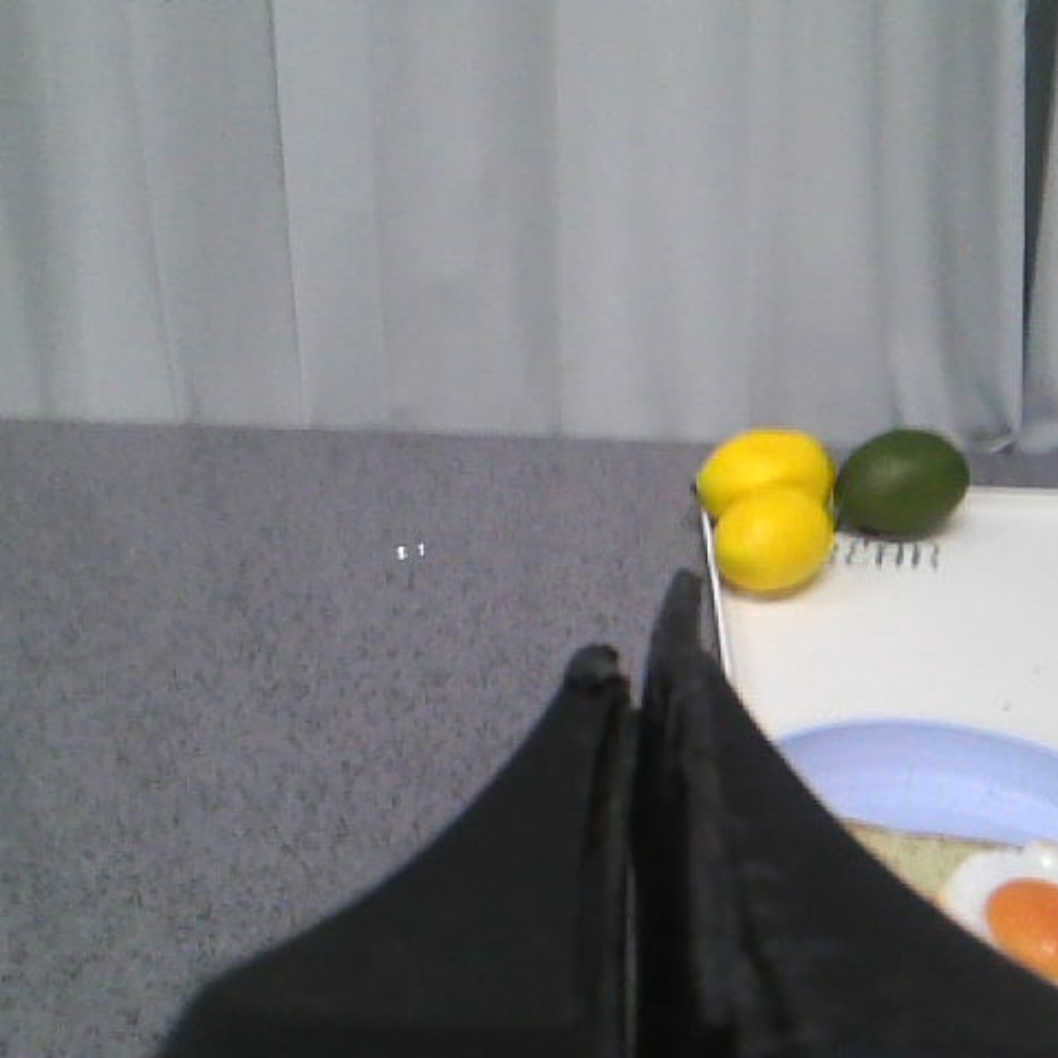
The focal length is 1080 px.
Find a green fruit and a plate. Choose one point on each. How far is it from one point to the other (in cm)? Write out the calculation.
Green fruit: pixel (902, 483), depth ~ 64.1 cm
Plate: pixel (959, 781), depth ~ 45.3 cm
Gap across the image ~ 12.5 cm
Depth gap = 64.1 - 45.3 = 18.8 cm
Straight-line distance = sqrt(gap across the image**2 + depth gap**2) = sqrt(12.5**2 + 18.8**2) = 22.6 cm
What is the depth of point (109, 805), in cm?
44.4
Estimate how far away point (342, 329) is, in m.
0.752
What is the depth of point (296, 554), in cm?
62.6
